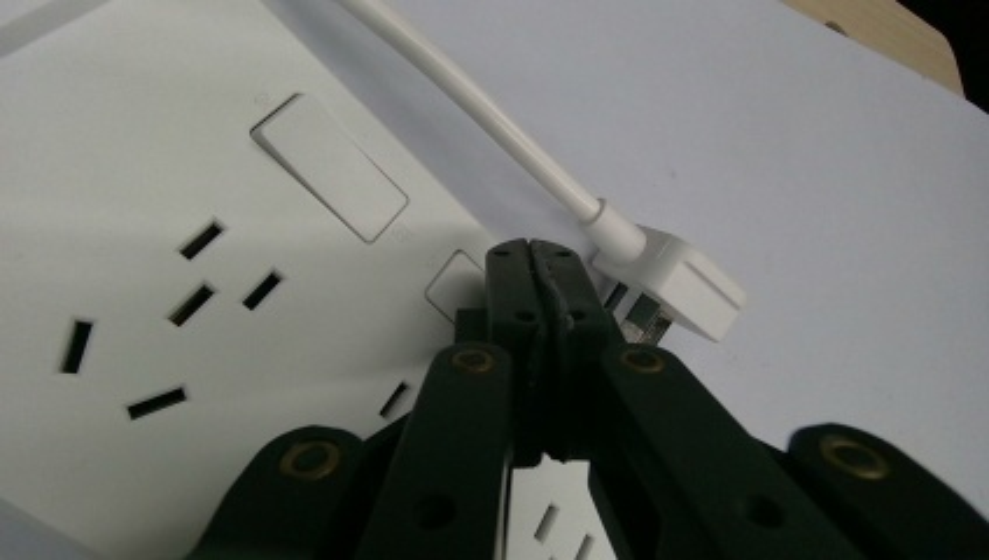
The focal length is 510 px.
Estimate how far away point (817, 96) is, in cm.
26.6
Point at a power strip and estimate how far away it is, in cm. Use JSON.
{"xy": [227, 304], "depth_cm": 8.5}
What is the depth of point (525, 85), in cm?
16.0
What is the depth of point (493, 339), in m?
0.08
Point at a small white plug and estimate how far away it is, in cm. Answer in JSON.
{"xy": [677, 276], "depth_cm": 13.1}
